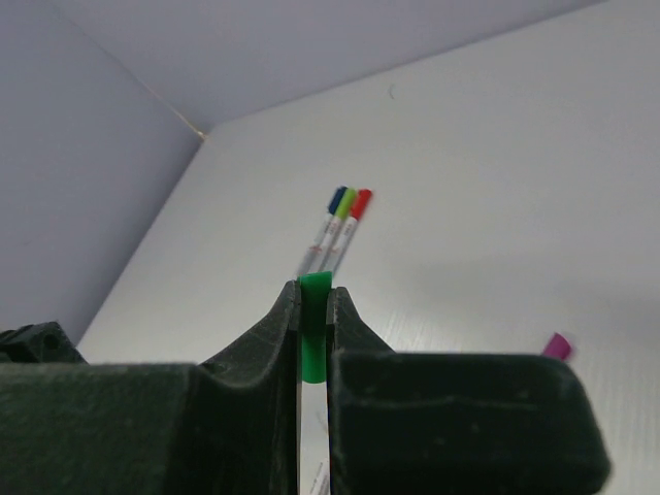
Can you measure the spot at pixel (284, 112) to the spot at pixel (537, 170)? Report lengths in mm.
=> Best guess: 491 millimeters.
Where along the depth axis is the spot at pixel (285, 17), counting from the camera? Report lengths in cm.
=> Its depth is about 58.8 centimeters.
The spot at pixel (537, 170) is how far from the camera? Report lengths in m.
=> Its depth is about 0.373 meters.
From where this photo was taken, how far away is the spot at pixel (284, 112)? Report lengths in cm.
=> It's roughly 73.7 centimeters from the lens.
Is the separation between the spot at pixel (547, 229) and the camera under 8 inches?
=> nope
